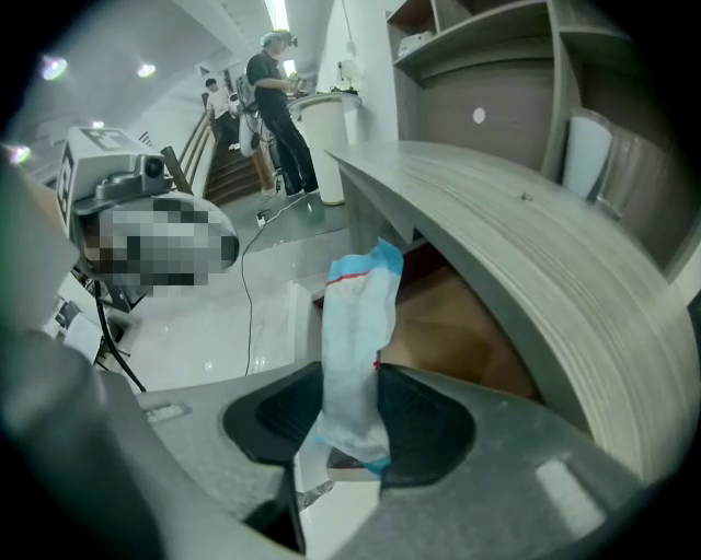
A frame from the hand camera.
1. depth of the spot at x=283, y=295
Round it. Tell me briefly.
Looking through the camera, the spot at x=283, y=295 is about 105 centimeters away.
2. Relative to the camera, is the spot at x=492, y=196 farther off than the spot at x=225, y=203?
no
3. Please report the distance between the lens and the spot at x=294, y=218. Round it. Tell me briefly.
Relative to the camera, the spot at x=294, y=218 sits at a depth of 115 centimeters.
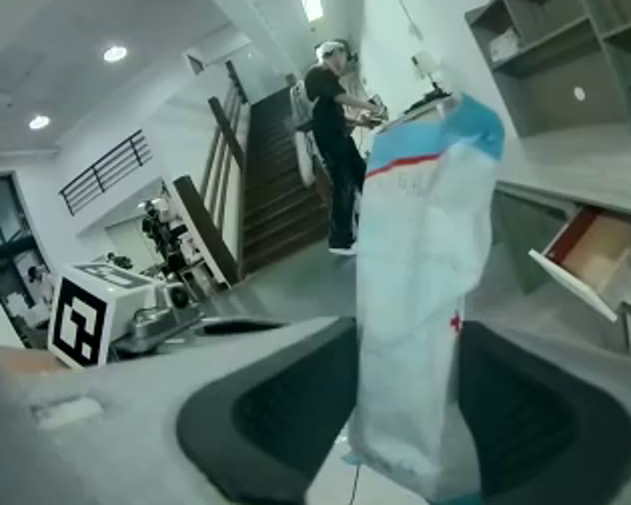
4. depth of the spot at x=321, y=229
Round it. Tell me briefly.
Looking through the camera, the spot at x=321, y=229 is about 329 centimeters away.
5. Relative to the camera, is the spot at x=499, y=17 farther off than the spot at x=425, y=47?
no
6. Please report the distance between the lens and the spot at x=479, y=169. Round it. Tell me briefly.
Relative to the camera, the spot at x=479, y=169 sits at a depth of 9 centimeters.
